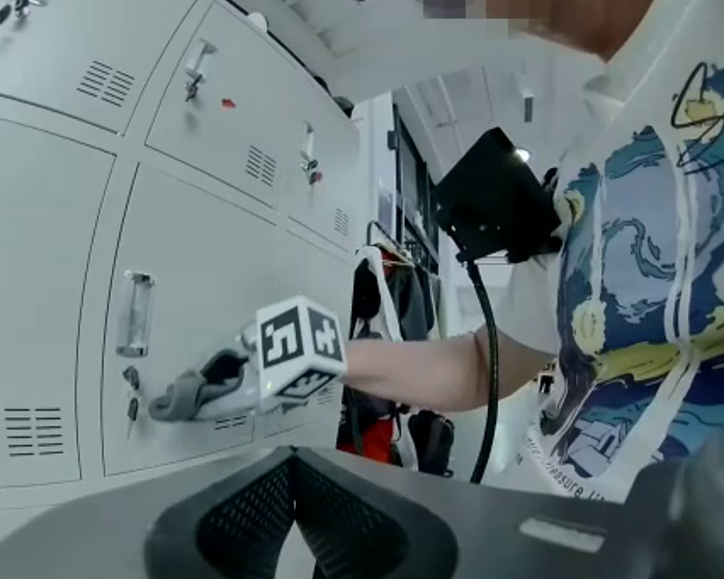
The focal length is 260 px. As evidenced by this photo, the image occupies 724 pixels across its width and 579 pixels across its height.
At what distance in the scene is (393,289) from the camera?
146.4 centimetres

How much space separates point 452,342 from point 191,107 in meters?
0.525

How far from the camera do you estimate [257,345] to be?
23.6 centimetres

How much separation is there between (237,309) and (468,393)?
368 millimetres

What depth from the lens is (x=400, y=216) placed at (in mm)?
3340

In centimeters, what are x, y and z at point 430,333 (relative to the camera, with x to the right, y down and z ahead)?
(40.9, 25.2, 152.6)

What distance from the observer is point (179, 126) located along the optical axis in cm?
29.3

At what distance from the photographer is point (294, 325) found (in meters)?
0.225

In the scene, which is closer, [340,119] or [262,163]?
[262,163]

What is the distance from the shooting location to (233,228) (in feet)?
1.250

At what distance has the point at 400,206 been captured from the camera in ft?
11.059

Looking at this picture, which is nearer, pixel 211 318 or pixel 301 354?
pixel 301 354

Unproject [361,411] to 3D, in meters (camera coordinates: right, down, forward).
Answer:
(0.013, 0.525, 1.044)

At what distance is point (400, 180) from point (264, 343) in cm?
360.2

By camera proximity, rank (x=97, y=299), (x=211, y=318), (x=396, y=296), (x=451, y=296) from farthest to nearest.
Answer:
(x=451, y=296) → (x=396, y=296) → (x=211, y=318) → (x=97, y=299)

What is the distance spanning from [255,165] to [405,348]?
404 millimetres

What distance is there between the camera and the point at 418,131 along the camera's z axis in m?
4.466

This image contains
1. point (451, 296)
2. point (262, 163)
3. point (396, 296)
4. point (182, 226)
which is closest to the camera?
point (182, 226)

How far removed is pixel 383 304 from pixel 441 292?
0.764m

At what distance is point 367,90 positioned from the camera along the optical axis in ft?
4.705

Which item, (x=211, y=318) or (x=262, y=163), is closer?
(x=211, y=318)

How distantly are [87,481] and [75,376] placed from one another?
0.143 meters

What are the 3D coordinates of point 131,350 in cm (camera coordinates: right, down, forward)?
(-27.8, 6.9, 22.7)
